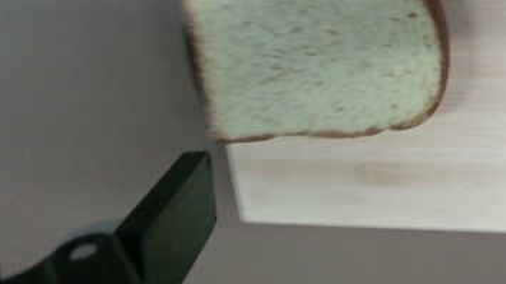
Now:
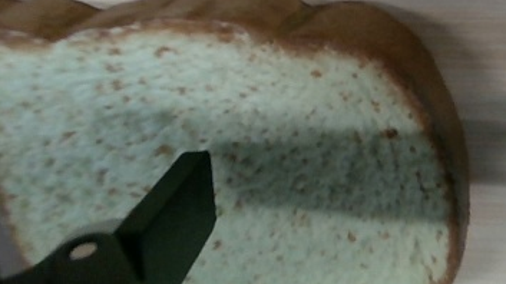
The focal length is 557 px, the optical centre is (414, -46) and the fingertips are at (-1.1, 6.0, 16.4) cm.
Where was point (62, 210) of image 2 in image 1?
[236, 67]
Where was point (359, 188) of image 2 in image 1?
[396, 46]
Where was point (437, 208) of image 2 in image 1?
[434, 55]
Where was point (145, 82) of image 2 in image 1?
out of view
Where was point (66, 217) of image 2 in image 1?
[238, 71]
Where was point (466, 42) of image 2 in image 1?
out of view
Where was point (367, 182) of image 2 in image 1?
[400, 42]
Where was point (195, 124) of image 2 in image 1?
[315, 15]
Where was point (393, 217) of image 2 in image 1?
[412, 61]
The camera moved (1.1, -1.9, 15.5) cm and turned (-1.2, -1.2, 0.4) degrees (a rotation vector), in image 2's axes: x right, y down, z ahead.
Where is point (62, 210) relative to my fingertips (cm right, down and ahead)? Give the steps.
Same point in image 1: (236, 67)
Lens distortion: small
Corrected for the turn = (236, 67) rotated by (1.2, 1.2, -0.4) degrees = (250, 55)
Parallax in x = 250 − 62 = 188 px
Pixels from centre = 250 − 414 = -164 px
Depth = (focal length × move right − pixels from centre × move ahead) / parallax = (557 × 1.1 − (-164) × 15.5) / 188 = (612.7 − (-2542)) / 188 = 3154.7 / 188 = 16.8 cm
Right of the camera ≈ -10.8 cm
Down from the camera ≈ 7.8 cm
From the fingertips = (right, down, depth) − fingertips = (-10.8, 7.8, 16.8) − (-1.1, 6.0, 16.4) = (-9.7, 1.8, 0.4) cm
Would the fingertips close on that exact spot? no
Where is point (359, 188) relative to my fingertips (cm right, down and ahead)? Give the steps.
Same point in image 1: (396, 46)
Lens distortion: small
Corrected for the turn = (396, 46) rotated by (1.2, 1.2, -0.4) degrees = (408, 34)
Parallax in y = 34 − 188 = -154 px
Pixels from centre = 34 − (-46) = 80 px
Depth = (focal length × move down − pixels from centre × move ahead) / parallax = (557 × (-1.9) − 80 × 15.5) / (-154) = (-1058.3 − 1240) / (-154) = -2298.3 / (-154) = 14.9 cm
Right of the camera = (x − centre x) × depth / focal length = (359 − 414) × 14.9 / 557 = -1.5 cm
Down from the camera = (y − centre y) × depth / focal length = (188 − (-46)) × 14.9 / 557 = 6.3 cm
From the fingertips = (right, down, depth) − fingertips = (-1.5, 6.3, 14.9) − (-1.1, 6.0, 16.4) = (-0.4, 0.3, -1.5) cm
Would the fingertips close on that exact spot? yes
